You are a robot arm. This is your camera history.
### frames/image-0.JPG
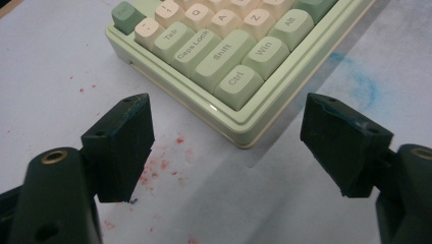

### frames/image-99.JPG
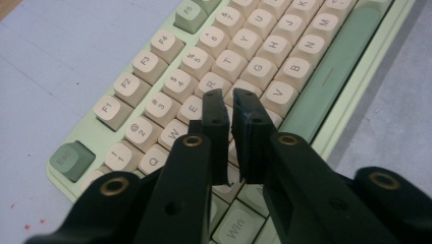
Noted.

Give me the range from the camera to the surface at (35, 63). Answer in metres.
0.22

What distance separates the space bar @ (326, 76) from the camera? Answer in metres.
0.12

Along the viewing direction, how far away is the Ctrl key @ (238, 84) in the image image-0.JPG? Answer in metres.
0.11

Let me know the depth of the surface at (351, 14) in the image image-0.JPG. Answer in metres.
0.13

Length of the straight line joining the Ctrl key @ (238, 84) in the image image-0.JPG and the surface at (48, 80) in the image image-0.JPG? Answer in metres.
0.19

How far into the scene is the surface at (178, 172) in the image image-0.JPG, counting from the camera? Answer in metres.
0.13

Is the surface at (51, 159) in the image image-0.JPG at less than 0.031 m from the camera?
No.

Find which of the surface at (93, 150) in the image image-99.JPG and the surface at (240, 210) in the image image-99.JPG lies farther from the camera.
surface at (93, 150) in the image image-99.JPG

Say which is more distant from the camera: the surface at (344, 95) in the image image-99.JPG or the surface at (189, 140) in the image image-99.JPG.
surface at (344, 95) in the image image-99.JPG

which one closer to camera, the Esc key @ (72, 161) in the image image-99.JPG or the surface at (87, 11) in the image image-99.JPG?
Esc key @ (72, 161) in the image image-99.JPG

